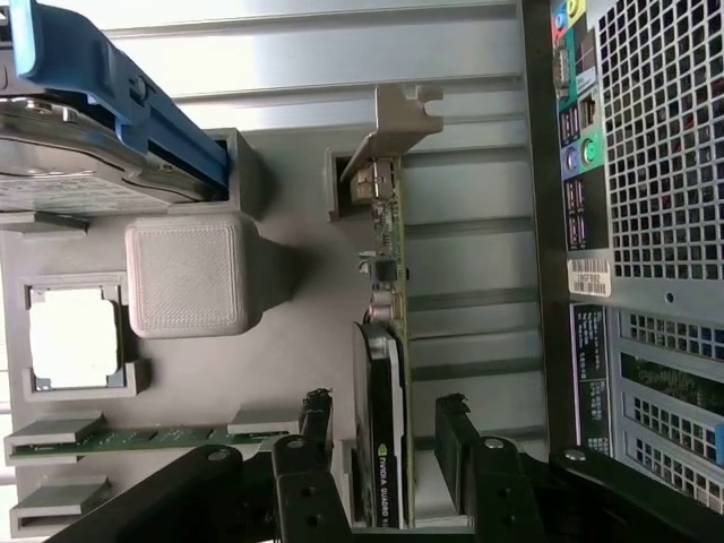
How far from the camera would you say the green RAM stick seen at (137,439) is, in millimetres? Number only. 223
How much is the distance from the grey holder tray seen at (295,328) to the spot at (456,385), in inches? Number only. 3.7
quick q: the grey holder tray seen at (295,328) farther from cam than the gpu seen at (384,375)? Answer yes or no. yes
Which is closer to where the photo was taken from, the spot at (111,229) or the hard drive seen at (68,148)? hard drive seen at (68,148)
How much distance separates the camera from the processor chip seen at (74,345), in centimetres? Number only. 22.4
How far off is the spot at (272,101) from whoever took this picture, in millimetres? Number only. 244
